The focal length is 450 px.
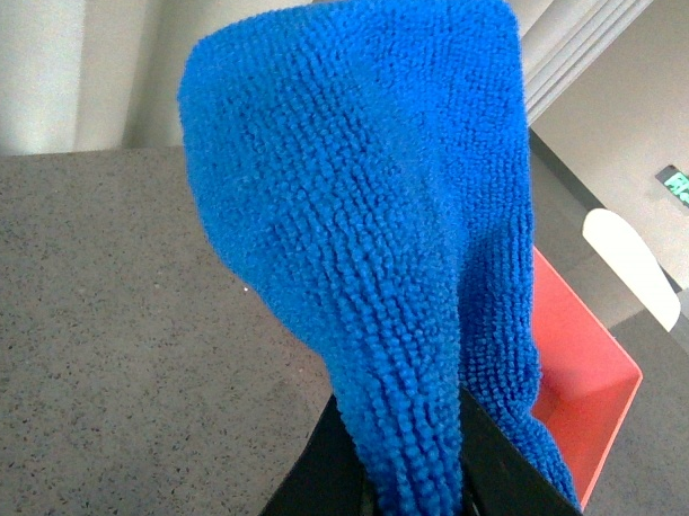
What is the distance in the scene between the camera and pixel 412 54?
4.18 inches

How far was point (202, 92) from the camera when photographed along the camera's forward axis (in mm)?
90

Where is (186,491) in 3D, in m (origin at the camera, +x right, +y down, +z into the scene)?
(-0.104, 0.155, 0.294)

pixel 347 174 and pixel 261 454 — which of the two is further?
pixel 261 454

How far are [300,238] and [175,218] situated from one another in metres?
0.389

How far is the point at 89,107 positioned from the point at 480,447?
0.427 m

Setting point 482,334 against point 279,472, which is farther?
point 279,472

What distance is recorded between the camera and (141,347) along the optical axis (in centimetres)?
33.8

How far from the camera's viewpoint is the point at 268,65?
0.296 ft

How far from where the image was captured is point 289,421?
0.361 metres

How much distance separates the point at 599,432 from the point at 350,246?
1.480 ft

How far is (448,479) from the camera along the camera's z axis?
6.6 cm

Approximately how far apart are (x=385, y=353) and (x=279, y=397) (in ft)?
1.062

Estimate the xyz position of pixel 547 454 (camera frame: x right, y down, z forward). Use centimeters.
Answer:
(4.5, 4.4, 9.9)

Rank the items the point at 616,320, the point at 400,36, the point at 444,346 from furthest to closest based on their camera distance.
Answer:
the point at 616,320, the point at 400,36, the point at 444,346

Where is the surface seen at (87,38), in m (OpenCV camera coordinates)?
(-0.187, -0.159, 0.326)

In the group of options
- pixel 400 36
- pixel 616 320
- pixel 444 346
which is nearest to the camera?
pixel 444 346

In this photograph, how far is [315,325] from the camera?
73 millimetres

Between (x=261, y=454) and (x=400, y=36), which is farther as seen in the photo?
(x=261, y=454)

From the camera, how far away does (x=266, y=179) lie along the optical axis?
0.265 feet

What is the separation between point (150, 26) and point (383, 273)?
1.331 feet

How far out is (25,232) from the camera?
0.347m

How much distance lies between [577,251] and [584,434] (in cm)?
52.9
